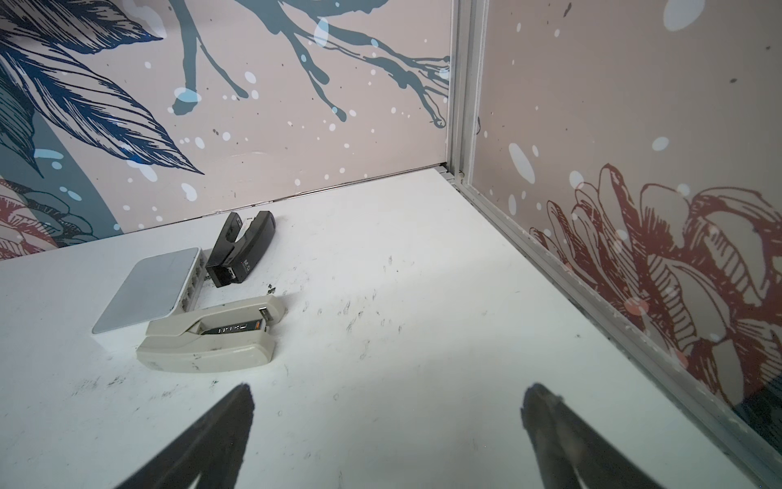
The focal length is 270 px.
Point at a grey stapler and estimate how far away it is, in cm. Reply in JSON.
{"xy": [218, 338], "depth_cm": 21.3}
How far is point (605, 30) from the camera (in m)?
0.238
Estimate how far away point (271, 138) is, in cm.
43.5
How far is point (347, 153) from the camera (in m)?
0.476
